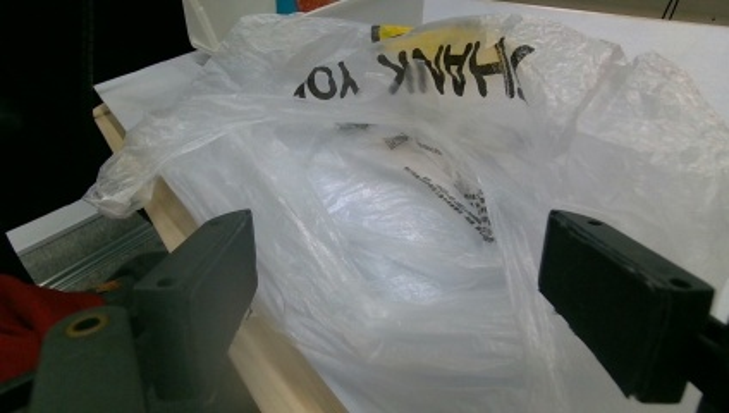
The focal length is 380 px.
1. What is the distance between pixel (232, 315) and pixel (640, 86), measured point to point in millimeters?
147 mm
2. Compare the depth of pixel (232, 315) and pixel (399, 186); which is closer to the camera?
Pixel (232, 315)
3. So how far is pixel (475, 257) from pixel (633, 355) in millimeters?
129 mm
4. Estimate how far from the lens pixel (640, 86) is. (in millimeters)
127 mm
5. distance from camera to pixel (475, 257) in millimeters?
193 mm
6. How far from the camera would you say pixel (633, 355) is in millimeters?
64 mm
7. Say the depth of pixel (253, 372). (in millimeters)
183 mm
